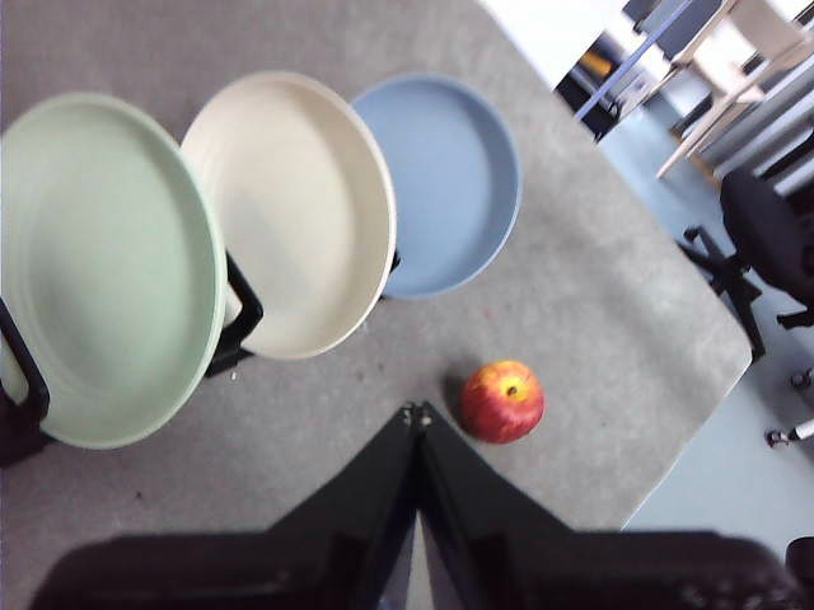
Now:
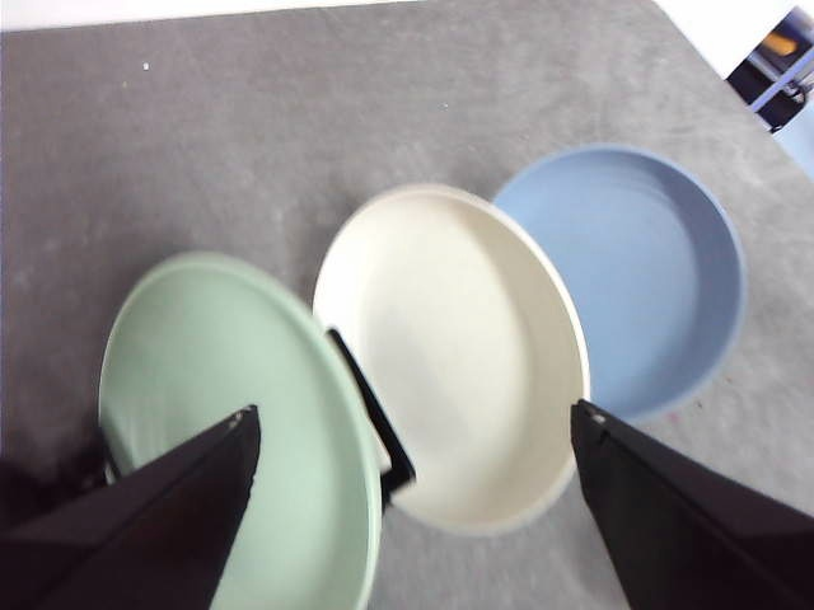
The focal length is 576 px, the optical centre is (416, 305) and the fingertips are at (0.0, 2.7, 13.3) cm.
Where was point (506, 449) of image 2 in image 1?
[338, 289]
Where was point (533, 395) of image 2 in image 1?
[358, 253]
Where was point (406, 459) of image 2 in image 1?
[254, 298]
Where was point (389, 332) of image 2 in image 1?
[243, 203]
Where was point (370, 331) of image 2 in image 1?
[226, 202]
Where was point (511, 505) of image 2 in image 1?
[340, 332]
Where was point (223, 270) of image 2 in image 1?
[102, 103]
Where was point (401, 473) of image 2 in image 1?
[250, 312]
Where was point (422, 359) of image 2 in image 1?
[272, 225]
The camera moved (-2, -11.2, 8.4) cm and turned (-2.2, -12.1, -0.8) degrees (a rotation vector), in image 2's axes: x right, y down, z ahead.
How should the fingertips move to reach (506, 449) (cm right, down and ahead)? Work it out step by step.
Match in image 1: (338, 289)
Lens distortion: small
Corrected for the turn = (338, 289) rotated by (2.2, 12.1, 0.8) degrees = (461, 267)
Parallax in y = 267 - 449 = -182 px
Pixels from centre = 267 - 305 = -38 px
Depth = (focal length × move down - pixels from centre × move ahead) / parallax = (576 × (-11.2) - (-38) × 8.4) / (-182) = (-6451.2 - (-319.2)) / (-182) = -6132 / (-182) = 33.7 cm
Right of the camera = (x - centre x) × depth / focal length = (506 - 416) × 33.7 / 576 = 5.3 cm
Down from the camera = (y - centre y) × depth / focal length = (449 - 305) × 33.7 / 576 = 8.4 cm
Offset = (right, down, depth) - fingertips = (5.3, 8.4, 33.7) - (0.0, 2.7, 13.3) = (5.3, 5.7, 20.4) cm
If I closed now, would that point be between the fingertips? no
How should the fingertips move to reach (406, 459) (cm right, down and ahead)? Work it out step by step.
Match in image 1: (254, 298)
Lens distortion: small
Corrected for the turn = (254, 298) rotated by (2.2, 12.1, 0.8) degrees = (380, 275)
Parallax in y = 275 - 459 = -184 px
Pixels from centre = 275 - 305 = -30 px
Depth = (focal length × move down - pixels from centre × move ahead) / parallax = (576 × (-11.2) - (-30) × 8.4) / (-184) = (-6451.2 - (-252)) / (-184) = -6199.2 / (-184) = 33.7 cm
Right of the camera = (x - centre x) × depth / focal length = (406 - 416) × 33.7 / 576 = -0.6 cm
Down from the camera = (y - centre y) × depth / focal length = (459 - 305) × 33.7 / 576 = 9.0 cm
Offset = (right, down, depth) - fingertips = (-0.6, 9.0, 33.7) - (0.0, 2.7, 13.3) = (-0.6, 6.3, 20.4) cm
If I closed now, would that point be between the fingertips? no
